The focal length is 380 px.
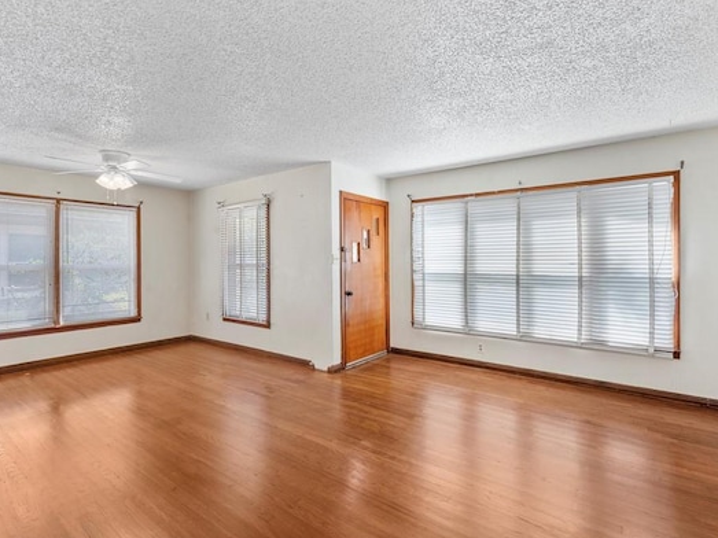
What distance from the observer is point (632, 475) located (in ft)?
7.89

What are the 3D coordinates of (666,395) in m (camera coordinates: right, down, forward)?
(2.92, 1.21, 3.69)

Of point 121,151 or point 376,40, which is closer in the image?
point 376,40

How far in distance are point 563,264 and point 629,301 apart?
0.69 meters

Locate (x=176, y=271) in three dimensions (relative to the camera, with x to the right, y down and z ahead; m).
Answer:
(-3.14, 0.04, 6.32)

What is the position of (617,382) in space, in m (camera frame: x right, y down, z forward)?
(2.62, 1.16, 3.93)

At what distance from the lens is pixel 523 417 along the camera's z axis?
326cm

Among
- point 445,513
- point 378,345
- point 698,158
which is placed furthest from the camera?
point 378,345

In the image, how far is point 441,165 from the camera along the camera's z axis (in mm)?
4783

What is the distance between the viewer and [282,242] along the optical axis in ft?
16.7

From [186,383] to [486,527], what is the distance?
3398 millimetres

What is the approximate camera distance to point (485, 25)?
193 cm

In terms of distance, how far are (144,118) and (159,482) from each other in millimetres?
2756

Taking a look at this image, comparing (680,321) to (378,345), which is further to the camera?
(378,345)

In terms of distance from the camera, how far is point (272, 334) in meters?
5.25

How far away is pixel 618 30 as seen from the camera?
2.01 m

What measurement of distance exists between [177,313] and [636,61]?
21.5ft

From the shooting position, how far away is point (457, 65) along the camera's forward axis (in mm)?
2312

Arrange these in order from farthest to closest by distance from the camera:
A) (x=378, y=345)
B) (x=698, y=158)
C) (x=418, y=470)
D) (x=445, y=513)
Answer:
(x=378, y=345)
(x=698, y=158)
(x=418, y=470)
(x=445, y=513)

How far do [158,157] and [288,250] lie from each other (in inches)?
74.0

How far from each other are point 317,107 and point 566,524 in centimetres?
308

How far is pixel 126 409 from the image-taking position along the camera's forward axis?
3353 mm

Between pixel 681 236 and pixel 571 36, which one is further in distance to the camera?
pixel 681 236
